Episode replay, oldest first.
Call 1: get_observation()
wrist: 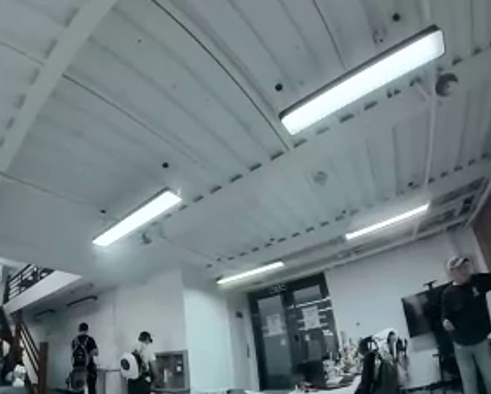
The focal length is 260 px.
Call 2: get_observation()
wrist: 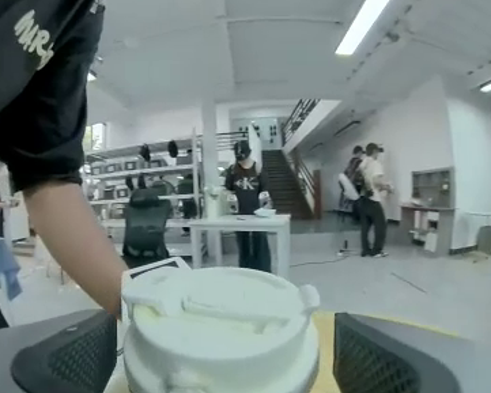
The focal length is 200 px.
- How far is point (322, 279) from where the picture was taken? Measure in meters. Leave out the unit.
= 2.27
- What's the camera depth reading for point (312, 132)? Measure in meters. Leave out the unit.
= 5.23
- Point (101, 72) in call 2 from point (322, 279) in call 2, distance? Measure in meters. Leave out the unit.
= 4.16
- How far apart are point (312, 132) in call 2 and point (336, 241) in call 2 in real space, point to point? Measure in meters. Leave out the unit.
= 3.00
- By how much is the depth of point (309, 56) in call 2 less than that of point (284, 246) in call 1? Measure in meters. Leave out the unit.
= 1.96
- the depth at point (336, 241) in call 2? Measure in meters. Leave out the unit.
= 3.48
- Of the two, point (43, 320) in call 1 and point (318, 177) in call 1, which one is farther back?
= point (43, 320) in call 1
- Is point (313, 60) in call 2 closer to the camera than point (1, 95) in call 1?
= no
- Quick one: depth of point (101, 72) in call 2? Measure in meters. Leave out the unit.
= 2.40
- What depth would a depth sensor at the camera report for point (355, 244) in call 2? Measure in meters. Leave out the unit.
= 3.47
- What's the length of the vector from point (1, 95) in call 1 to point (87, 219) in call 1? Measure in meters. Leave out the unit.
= 1.93
